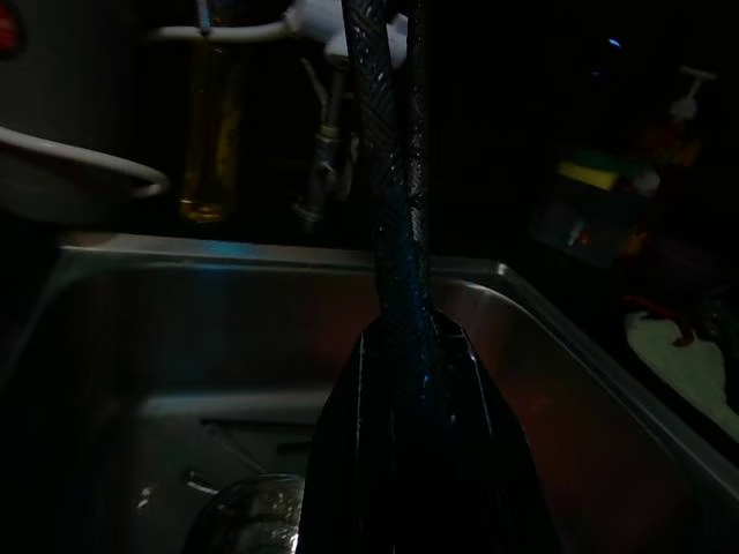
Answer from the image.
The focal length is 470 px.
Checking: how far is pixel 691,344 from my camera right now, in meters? Depth: 0.493 m.
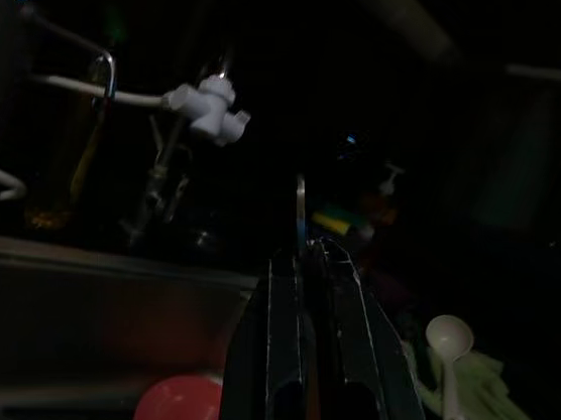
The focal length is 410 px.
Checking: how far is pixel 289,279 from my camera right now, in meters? Depth: 0.086 m.
